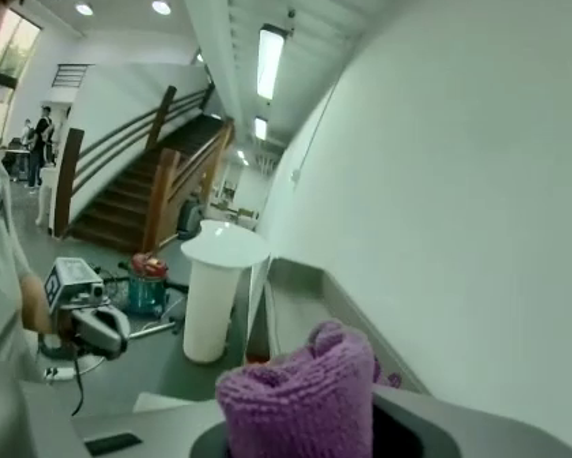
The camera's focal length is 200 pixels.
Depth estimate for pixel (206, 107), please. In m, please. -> 5.571 m.
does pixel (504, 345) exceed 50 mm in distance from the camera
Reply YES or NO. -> YES.
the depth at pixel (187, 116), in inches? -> 197.3 in.
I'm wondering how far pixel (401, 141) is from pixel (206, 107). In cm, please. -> 662.4 cm.
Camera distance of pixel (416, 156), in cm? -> 30.6 cm.
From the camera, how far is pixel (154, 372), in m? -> 1.019 m.
